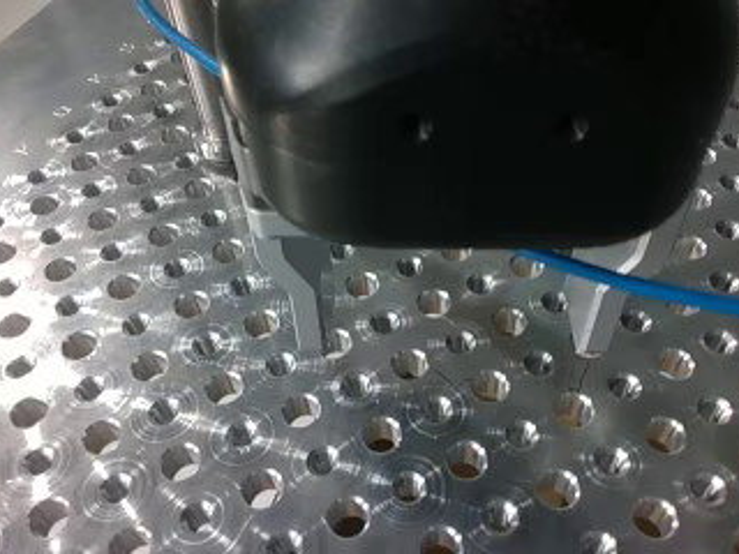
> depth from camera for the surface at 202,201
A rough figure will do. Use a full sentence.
The camera is separated from the surface at 202,201 by 8 inches.
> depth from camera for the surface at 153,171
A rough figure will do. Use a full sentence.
The camera is separated from the surface at 153,171 by 9 inches.
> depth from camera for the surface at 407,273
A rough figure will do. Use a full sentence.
The camera is separated from the surface at 407,273 by 7 inches.
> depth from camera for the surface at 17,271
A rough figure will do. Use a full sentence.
The camera is separated from the surface at 17,271 by 8 inches.
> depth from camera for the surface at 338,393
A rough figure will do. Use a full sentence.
The camera is separated from the surface at 338,393 by 7 inches.
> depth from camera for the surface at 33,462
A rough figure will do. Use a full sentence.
The camera is separated from the surface at 33,462 by 6 inches.
